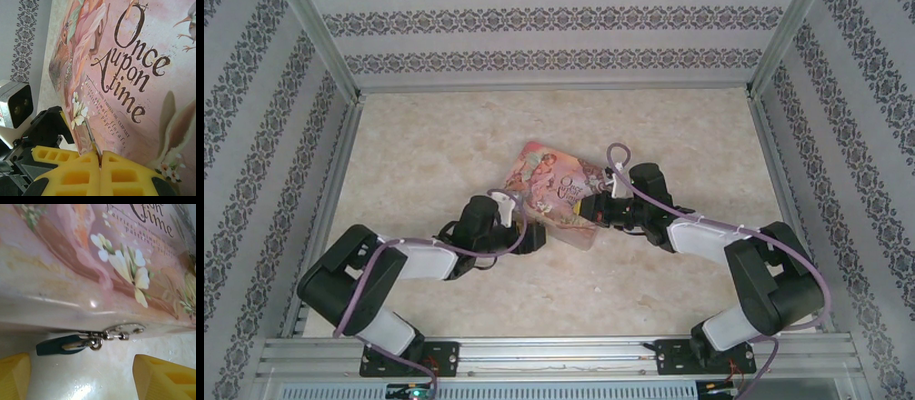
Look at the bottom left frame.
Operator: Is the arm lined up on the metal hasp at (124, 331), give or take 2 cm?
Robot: nope
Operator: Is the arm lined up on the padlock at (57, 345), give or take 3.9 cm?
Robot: yep
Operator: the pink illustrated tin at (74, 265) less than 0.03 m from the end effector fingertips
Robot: nope
